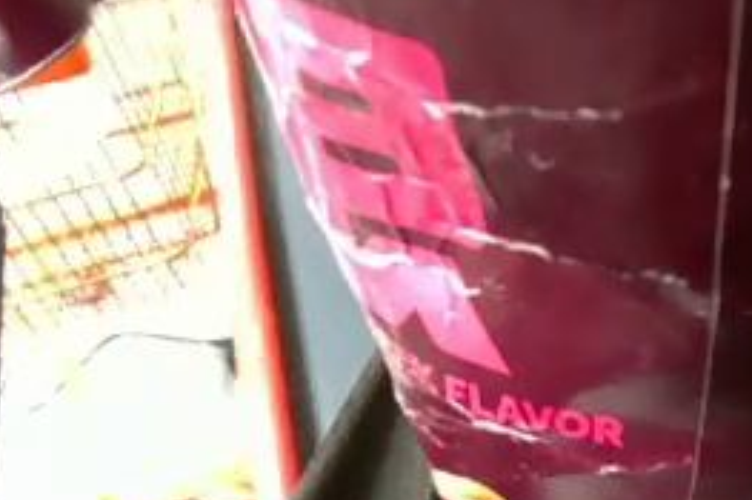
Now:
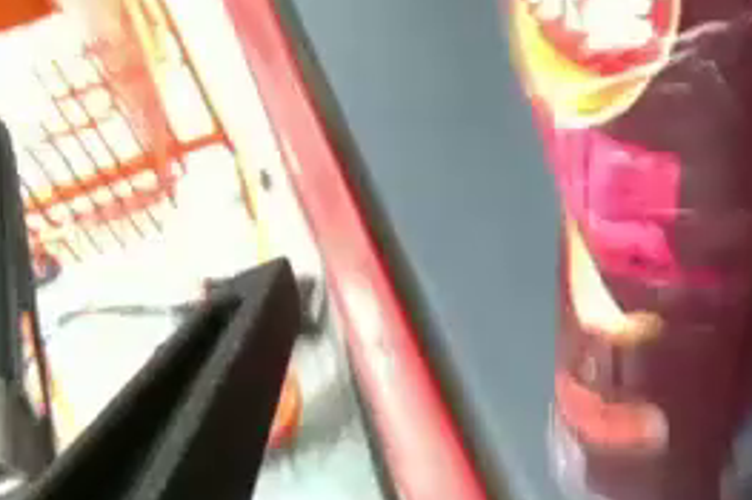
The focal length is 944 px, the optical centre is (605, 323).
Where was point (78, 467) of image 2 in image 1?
on the gripper
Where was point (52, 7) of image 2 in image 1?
[87, 65]
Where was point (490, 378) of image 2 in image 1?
out of view
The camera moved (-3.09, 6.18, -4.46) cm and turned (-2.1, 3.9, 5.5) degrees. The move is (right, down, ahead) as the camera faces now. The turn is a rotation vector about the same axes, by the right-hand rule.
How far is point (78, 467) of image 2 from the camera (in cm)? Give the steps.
Same point in image 1: it moves with the camera, so can't triangulate
Estimated depth ≈ 8.4 cm
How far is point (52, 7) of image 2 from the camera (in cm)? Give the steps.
Same point in image 1: (87, 65)
Lens distortion: too large to triangulate
Estimated depth ≈ 69.1 cm
